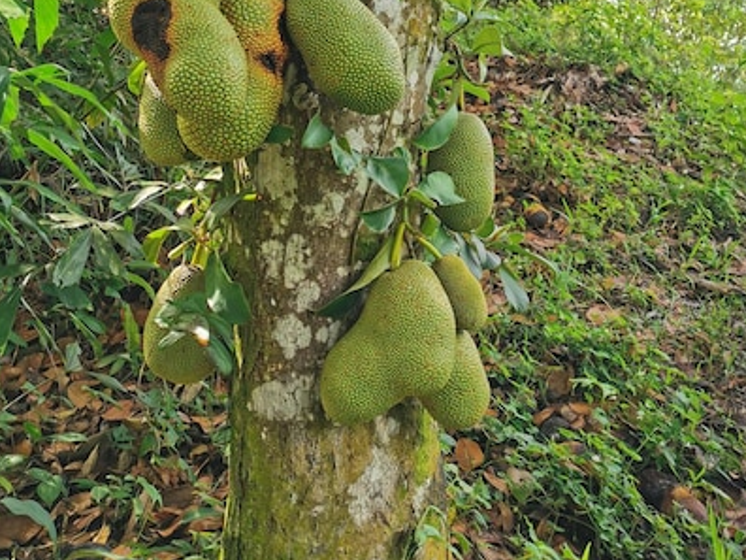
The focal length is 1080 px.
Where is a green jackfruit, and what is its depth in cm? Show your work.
Location: (390, 347)
Opposite edges: (338, 423), (437, 280)
Size in pixels = √((437 − 338)² + (423 − 280)²) = 174 px
Real size ≈ 33.3 cm
Distance from the camera = focal length × real size ÷ size in pixels = 1080 × 33.3 ÷ 174 = 206.7 cm
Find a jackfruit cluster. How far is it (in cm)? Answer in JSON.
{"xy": [198, 34], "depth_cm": 183.4}
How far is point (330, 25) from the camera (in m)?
1.925
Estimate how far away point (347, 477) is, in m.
2.148
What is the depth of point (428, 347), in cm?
206.6
